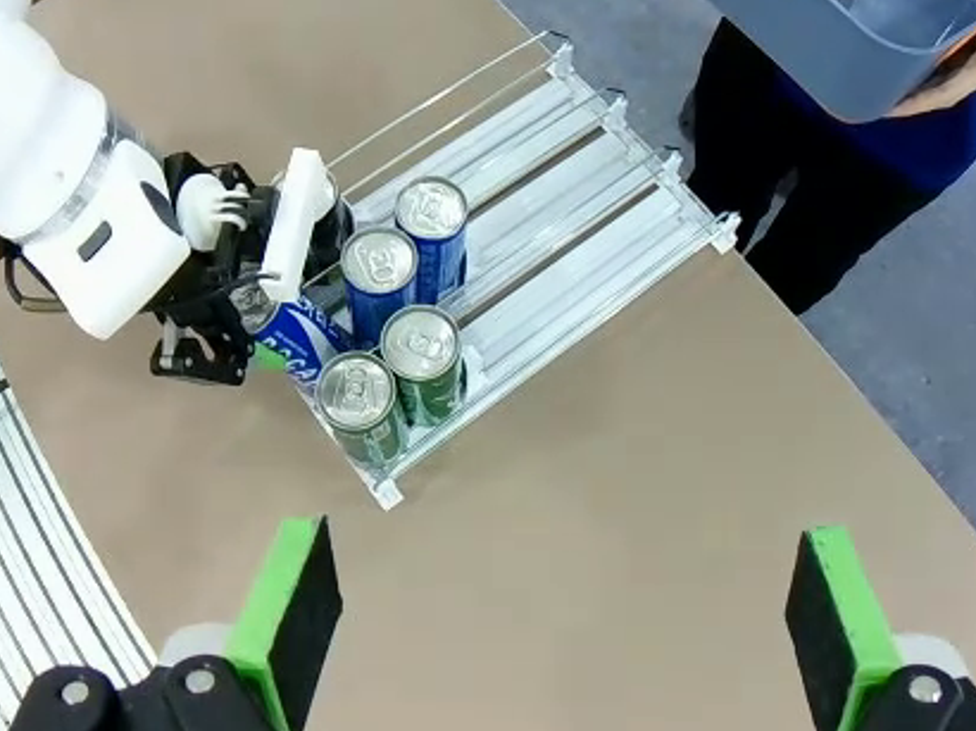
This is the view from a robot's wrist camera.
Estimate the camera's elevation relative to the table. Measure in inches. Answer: about 26.1 in
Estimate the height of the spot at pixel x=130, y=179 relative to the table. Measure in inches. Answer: about 12.9 in
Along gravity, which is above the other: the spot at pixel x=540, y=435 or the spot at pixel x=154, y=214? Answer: the spot at pixel x=154, y=214
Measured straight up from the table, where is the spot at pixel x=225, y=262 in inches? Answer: about 11.4 in
